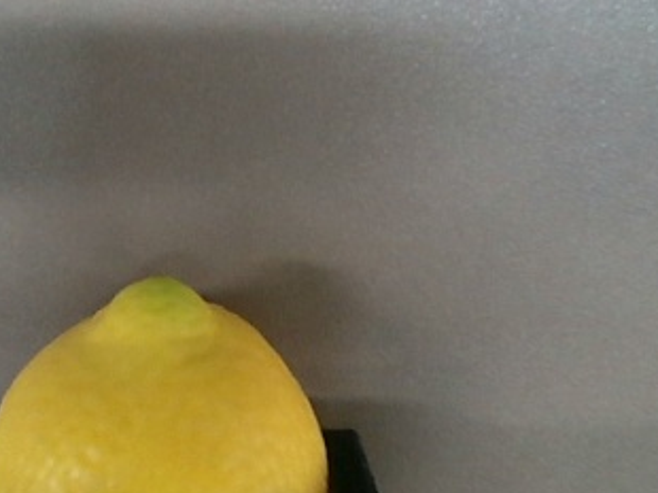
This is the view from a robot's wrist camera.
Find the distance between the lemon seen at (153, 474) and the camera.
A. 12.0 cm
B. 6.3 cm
A

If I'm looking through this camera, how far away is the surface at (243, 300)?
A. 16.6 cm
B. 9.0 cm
A

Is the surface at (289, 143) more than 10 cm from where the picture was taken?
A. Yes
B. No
A

